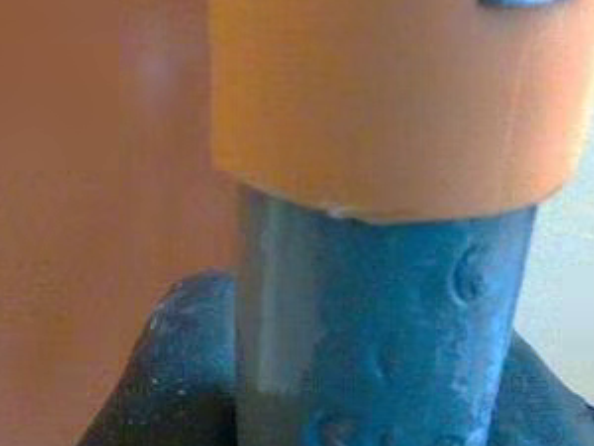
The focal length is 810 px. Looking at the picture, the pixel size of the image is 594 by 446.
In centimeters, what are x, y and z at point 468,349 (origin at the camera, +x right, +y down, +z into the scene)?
(1.2, 0.9, 5.7)

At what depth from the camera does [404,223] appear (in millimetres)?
57

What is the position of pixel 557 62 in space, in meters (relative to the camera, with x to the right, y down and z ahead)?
(0.017, -0.010, 0.054)

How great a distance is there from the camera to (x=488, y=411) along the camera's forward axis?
61 mm

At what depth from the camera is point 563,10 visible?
5.3cm

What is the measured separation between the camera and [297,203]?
0.06m

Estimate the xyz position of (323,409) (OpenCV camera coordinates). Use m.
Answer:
(0.002, 0.013, 0.057)

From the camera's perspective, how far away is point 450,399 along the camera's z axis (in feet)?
0.19

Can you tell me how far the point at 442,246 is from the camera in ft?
0.19

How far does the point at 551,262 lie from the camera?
2.064 ft

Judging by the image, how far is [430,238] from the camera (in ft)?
0.19

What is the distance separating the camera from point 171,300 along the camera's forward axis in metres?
0.08
